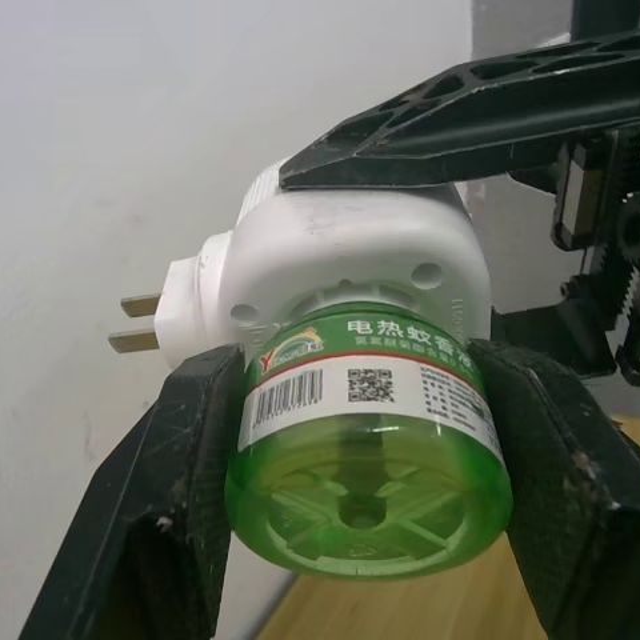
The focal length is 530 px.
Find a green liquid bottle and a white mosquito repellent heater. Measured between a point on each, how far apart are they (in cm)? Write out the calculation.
Green liquid bottle: pixel (367, 462), depth ~ 6.7 cm
White mosquito repellent heater: pixel (354, 274), depth ~ 9.1 cm
Gap in the image plane ~ 2.6 cm
Depth gap = 9.1 - 6.7 = 2.4 cm
Total distance = sqrt(gap in the image plane**2 + depth gap**2) = sqrt(2.6**2 + 2.4**2) = 3.5 cm
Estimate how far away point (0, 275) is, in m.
0.246
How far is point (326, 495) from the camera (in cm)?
7.2
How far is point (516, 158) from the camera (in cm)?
9.3
